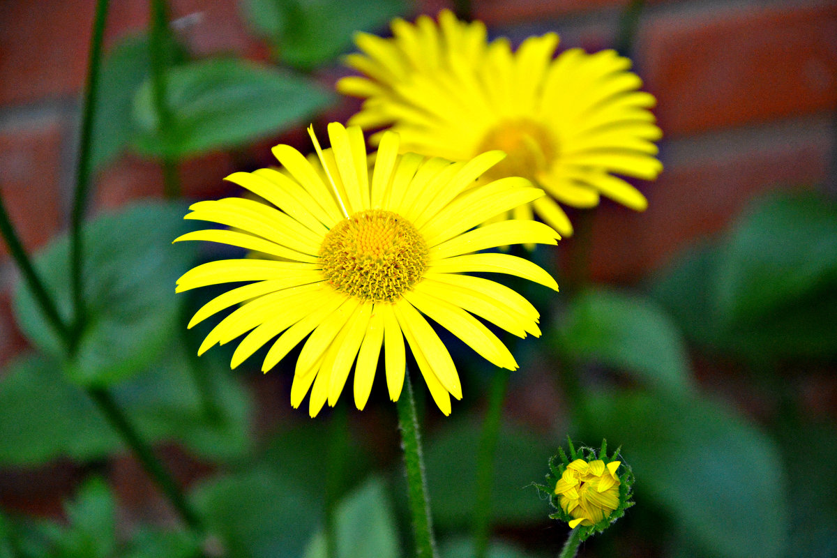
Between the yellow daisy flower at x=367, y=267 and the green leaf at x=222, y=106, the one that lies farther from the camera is the green leaf.
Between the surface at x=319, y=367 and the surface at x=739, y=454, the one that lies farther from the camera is the surface at x=739, y=454.
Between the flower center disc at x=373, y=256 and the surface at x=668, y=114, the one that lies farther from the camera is the surface at x=668, y=114.
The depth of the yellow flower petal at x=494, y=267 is six inches.
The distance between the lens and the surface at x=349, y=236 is seven inches.
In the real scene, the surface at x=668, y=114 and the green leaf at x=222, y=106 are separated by six inches, point to point.
